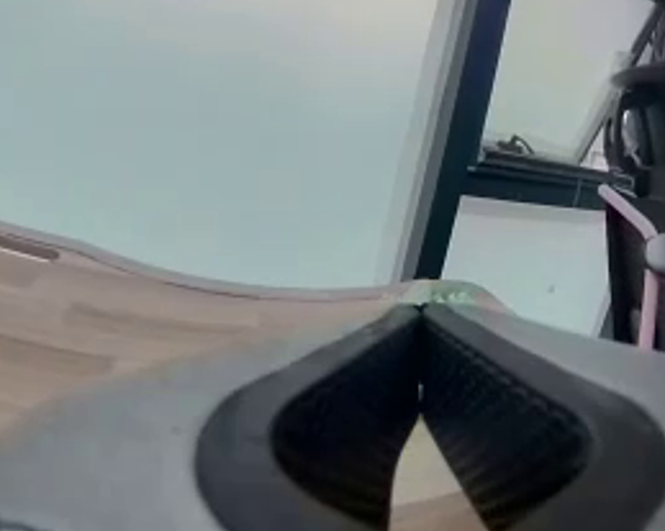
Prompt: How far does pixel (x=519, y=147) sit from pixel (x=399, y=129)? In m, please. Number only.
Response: 0.479

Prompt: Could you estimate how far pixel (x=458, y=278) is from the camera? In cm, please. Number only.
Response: 105.7

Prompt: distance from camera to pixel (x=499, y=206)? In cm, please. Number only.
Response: 100.0

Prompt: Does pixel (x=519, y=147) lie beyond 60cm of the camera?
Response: Yes.

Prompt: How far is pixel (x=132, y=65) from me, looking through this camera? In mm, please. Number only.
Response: 724

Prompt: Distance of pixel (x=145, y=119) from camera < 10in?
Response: No.

